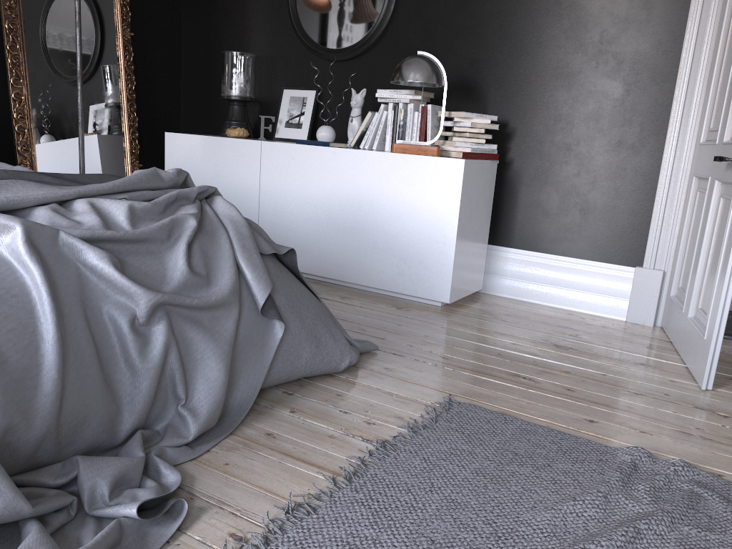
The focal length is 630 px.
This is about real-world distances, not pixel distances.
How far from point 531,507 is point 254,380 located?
1.01 m

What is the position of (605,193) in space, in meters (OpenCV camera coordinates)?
(1.45, -0.57, 3.82)

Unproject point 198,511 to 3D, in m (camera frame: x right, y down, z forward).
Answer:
(-0.43, 0.58, 1.63)

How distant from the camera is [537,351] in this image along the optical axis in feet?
10.3

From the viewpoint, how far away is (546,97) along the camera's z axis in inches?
154

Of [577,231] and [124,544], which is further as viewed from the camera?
[577,231]

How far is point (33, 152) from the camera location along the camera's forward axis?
424 centimetres

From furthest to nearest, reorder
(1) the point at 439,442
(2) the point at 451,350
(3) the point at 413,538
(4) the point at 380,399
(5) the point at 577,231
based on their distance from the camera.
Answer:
(5) the point at 577,231 > (2) the point at 451,350 > (4) the point at 380,399 > (1) the point at 439,442 > (3) the point at 413,538

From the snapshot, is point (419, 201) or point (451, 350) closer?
point (451, 350)

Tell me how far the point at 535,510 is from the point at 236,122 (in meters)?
3.92

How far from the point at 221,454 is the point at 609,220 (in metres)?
2.85

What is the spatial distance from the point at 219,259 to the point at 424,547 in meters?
1.19

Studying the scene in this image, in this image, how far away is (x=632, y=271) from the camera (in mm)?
3806

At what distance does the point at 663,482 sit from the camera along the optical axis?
6.31 feet

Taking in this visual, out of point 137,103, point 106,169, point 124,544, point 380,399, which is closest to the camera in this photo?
point 124,544

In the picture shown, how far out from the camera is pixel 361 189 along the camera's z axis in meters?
3.93

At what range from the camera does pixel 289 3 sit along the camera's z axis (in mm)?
4684

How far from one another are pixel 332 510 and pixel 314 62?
3804 mm

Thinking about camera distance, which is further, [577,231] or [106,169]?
[106,169]

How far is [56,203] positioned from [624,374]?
96.1 inches

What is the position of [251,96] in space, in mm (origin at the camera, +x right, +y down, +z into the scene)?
(-877, -1470, 4876)

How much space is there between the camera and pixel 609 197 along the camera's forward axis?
3.81m

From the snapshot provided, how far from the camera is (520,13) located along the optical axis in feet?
12.8
